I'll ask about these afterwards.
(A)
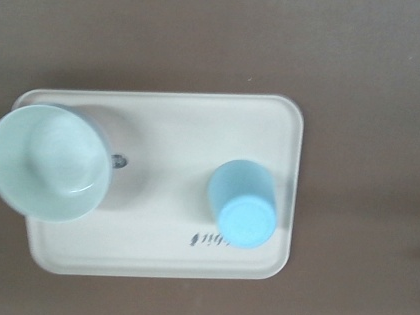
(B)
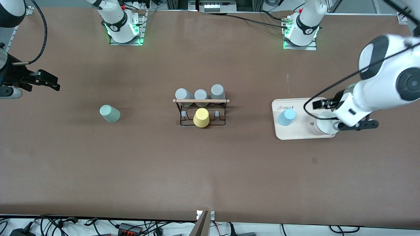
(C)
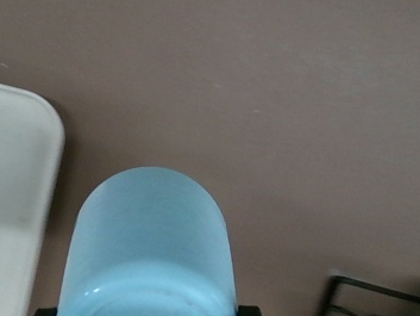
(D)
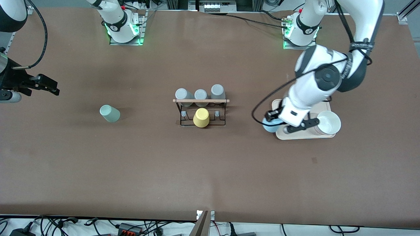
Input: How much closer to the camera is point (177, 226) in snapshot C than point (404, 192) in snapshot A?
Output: 0.278 m
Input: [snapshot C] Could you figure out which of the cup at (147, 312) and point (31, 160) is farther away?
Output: Point (31, 160)
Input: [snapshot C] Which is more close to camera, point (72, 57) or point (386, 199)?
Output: Point (72, 57)
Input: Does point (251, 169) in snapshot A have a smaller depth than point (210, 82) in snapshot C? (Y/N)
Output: N
